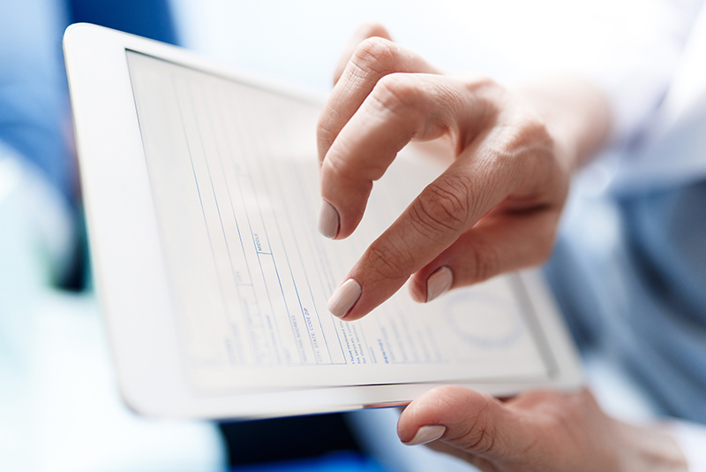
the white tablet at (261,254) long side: 0.190 m
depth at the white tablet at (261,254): 0.176 m
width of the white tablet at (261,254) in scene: 0.118 m
